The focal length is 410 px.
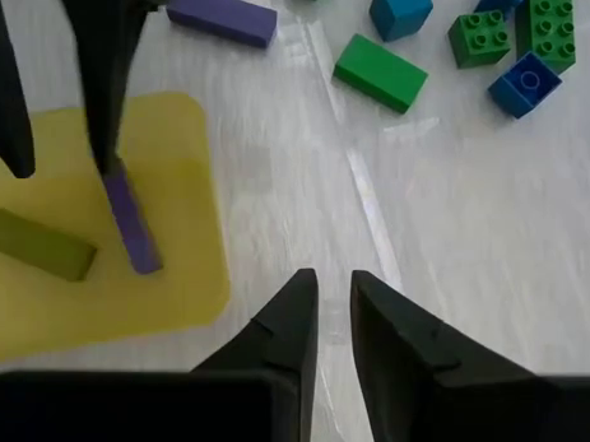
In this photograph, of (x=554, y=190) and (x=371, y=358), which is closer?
(x=371, y=358)

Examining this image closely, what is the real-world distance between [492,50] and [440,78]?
0.038 meters

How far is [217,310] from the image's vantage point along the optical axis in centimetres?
27.5

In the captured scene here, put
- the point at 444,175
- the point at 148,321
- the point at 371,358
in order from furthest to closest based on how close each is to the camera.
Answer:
the point at 444,175, the point at 148,321, the point at 371,358

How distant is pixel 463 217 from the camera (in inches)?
11.66

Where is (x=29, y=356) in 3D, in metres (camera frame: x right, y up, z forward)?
(-0.173, -0.088, 0.264)

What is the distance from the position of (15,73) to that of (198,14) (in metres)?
0.161

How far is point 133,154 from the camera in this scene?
28.9 centimetres

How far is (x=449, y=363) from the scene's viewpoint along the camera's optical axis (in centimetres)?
6.1

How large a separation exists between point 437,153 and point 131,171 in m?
0.218

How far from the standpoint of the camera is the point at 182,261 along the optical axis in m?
0.279

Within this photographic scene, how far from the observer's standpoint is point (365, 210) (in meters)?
0.293

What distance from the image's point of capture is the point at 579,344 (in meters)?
0.287

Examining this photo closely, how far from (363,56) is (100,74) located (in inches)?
7.81

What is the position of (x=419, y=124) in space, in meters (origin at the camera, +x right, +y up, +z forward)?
(0.091, 0.071, 0.305)

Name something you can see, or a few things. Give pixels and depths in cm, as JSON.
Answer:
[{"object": "yellow brick", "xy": [31, 243], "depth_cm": 25.2}]

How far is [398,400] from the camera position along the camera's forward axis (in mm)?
71
